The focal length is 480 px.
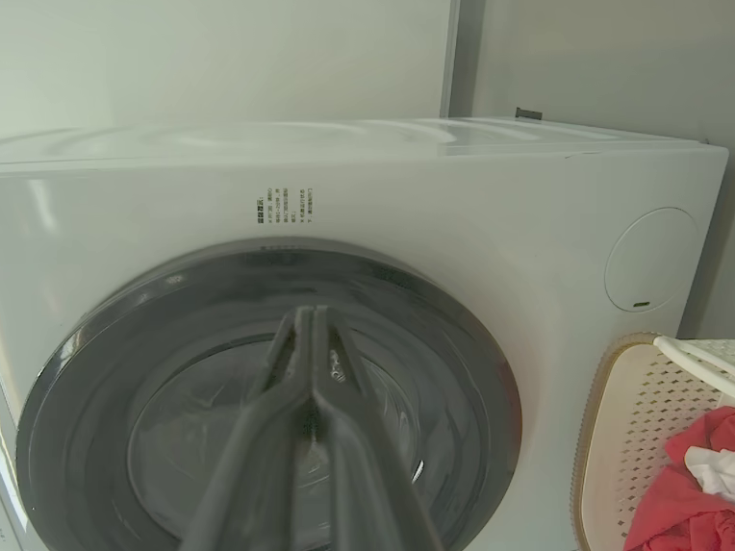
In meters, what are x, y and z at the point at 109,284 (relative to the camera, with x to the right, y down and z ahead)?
(-0.226, 0.007, 0.400)

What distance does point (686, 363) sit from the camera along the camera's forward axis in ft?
1.215

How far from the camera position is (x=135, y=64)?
921 millimetres

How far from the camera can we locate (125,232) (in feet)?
1.283

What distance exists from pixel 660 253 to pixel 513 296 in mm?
159

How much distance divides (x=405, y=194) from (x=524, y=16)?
0.638 m

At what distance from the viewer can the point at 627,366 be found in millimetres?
489

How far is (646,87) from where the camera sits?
0.613 meters

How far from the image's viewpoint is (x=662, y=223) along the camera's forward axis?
487 mm

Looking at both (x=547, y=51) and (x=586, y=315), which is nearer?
(x=586, y=315)

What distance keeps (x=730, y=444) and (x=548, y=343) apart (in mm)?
194

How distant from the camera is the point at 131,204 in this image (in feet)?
1.267

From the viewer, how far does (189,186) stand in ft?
1.286

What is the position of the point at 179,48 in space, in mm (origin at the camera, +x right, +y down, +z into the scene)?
(-366, -441, 925)

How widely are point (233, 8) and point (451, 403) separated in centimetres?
84.4

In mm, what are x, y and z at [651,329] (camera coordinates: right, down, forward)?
(305, 59, 523)

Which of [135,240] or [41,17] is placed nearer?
[135,240]

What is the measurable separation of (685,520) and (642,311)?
8.11 inches

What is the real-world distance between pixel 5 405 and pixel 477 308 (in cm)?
47.5

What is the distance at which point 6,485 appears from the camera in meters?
0.472
